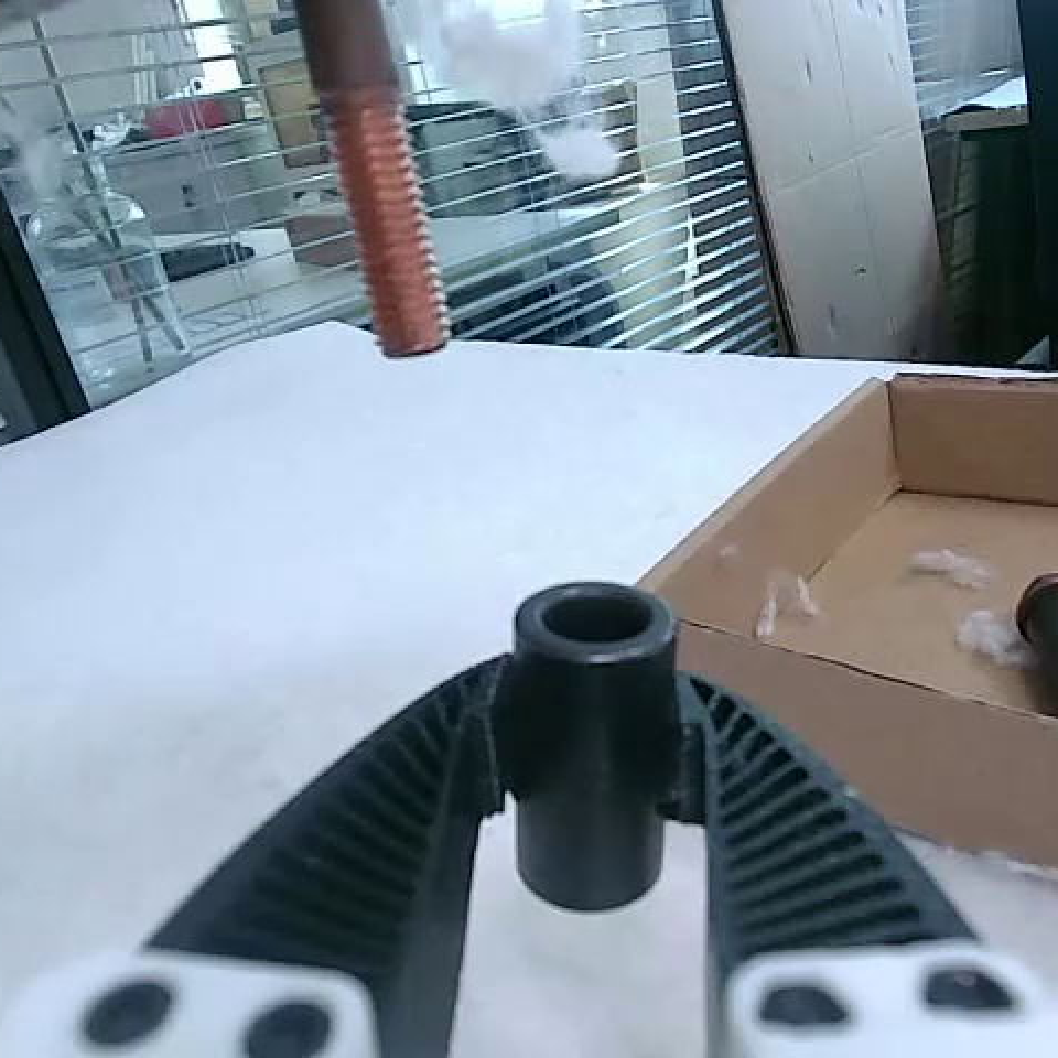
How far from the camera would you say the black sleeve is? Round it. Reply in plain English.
The camera is 4 in from the black sleeve.
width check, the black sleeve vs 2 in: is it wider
no
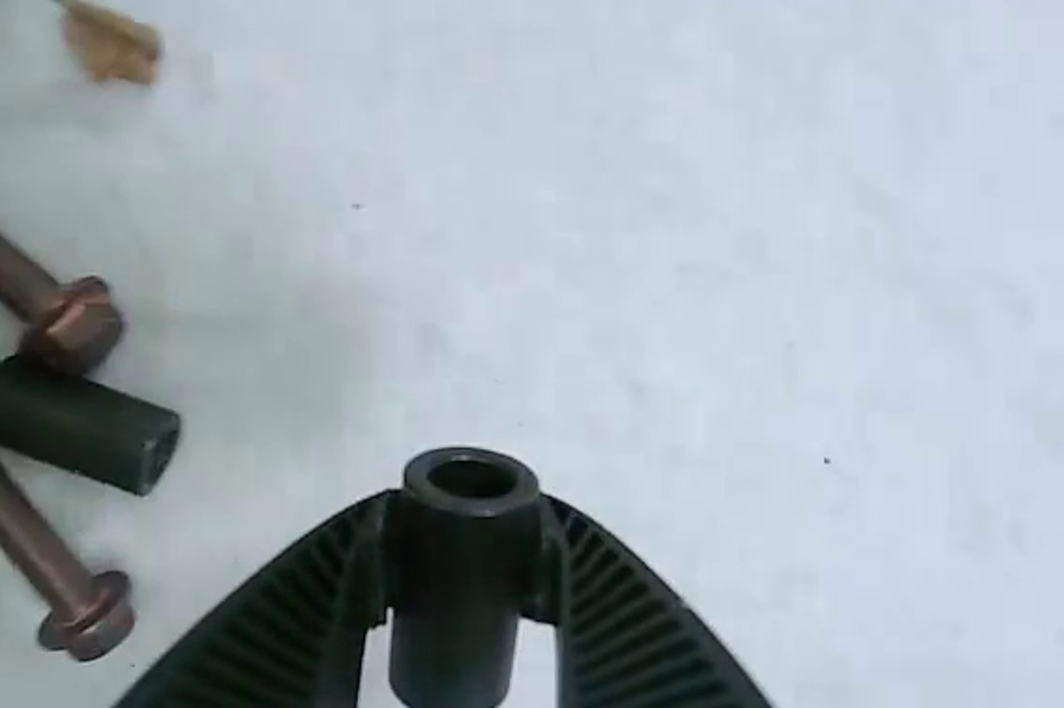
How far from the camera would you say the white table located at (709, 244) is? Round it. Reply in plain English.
The camera is 7 in from the white table.
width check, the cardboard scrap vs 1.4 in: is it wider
no
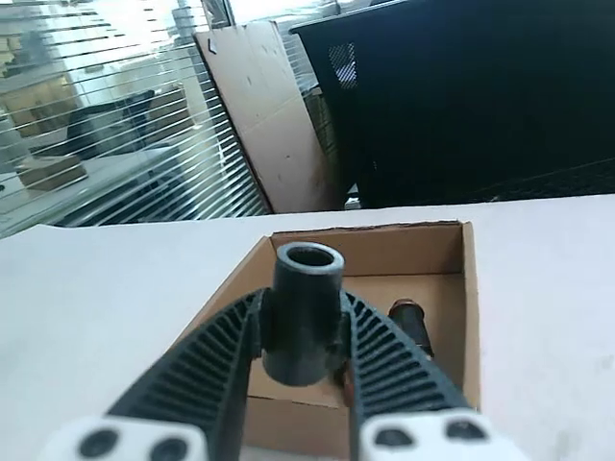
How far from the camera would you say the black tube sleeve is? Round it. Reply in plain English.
The camera is 5 in from the black tube sleeve.
